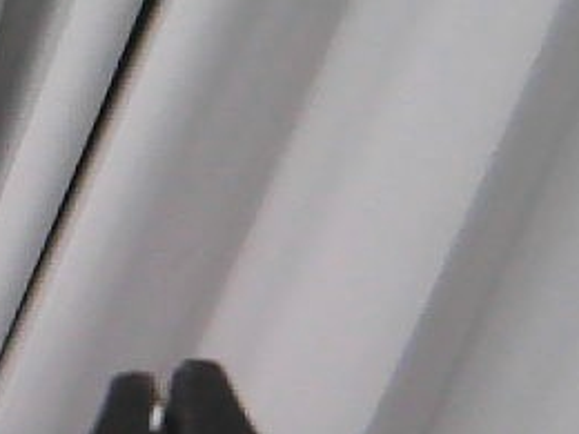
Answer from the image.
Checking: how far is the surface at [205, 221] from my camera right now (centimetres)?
69.6 cm

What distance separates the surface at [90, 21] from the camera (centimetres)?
61.3 cm

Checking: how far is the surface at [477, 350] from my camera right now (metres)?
0.751 m

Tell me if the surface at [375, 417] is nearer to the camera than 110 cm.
yes

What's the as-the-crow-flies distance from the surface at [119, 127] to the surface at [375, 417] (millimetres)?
246 mm

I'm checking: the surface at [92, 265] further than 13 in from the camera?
yes

